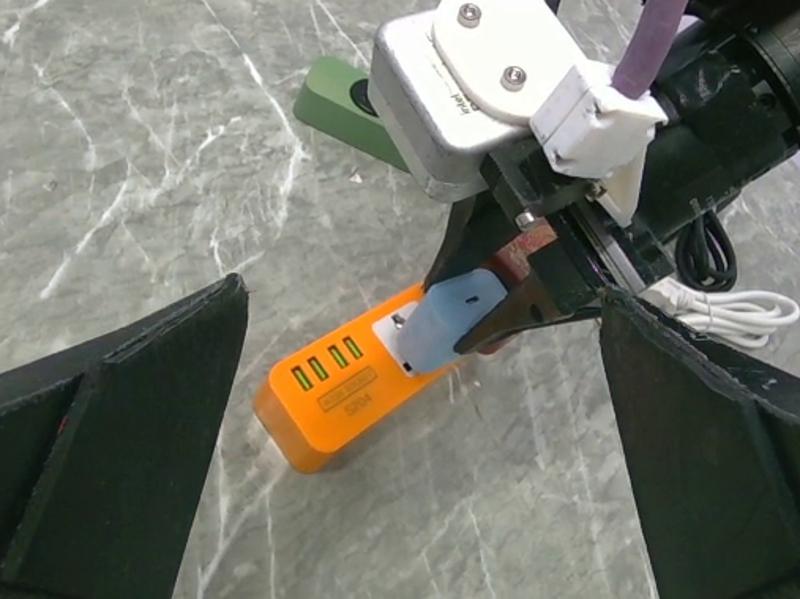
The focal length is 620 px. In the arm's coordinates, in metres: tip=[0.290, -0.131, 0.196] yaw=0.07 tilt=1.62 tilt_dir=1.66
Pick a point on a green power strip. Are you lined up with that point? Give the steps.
Green power strip: pixel (333, 106)
Going straight down, the gripper lands at: (261, 517)
Offset right in the image ~ -0.012 m (measured in the arm's xy plane; from this camera angle, the point appears right of the landing spot)
Offset up in the image ~ 0.253 m
Image right, in the arm's axes = (cos(yaw), sin(yaw)) = (cos(0.07), sin(0.07)) = (0.998, 0.070)
Image up, in the arm's axes = (-sin(yaw), cos(yaw)) = (-0.070, 0.998)
Move = offset right * image right + offset up * image up = -0.012 * (0.998, 0.070) + 0.253 * (-0.070, 0.998) = (-0.030, 0.252) m
Goal = tip + move = (0.290, -0.131) + (-0.030, 0.252) = (0.260, 0.121) m
Length of the move = sqrt((-0.030)**2 + 0.252**2) = 0.254 m
Lined up (within 0.02 m)? 0.254 >= 0.02, so no
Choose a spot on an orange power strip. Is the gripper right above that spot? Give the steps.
Orange power strip: pixel (327, 393)
Going straight down, the gripper lands at: (261, 517)
Offset right in the image ~ 0.013 m
Offset up in the image ~ 0.047 m
Image right, in the arm's axes = (cos(yaw), sin(yaw)) = (cos(0.07), sin(0.07)) = (0.998, 0.070)
Image up, in the arm's axes = (-sin(yaw), cos(yaw)) = (-0.070, 0.998)
Move = offset right * image right + offset up * image up = 0.013 * (0.998, 0.070) + 0.047 * (-0.070, 0.998) = (0.010, 0.048) m
Goal = tip + move = (0.290, -0.131) + (0.010, 0.048) = (0.300, -0.083) m
Length of the move = sqrt(0.010**2 + 0.048**2) = 0.049 m
Lined up (within 0.02 m)? 0.049 >= 0.02, so no
